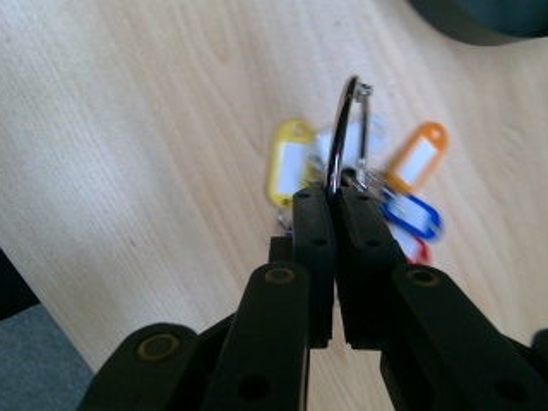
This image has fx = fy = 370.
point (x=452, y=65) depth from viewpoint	8 inches
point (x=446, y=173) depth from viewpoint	9 inches
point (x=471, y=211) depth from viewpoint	9 inches
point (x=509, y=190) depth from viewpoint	9 inches
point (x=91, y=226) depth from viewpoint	8 inches
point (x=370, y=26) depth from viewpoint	8 inches
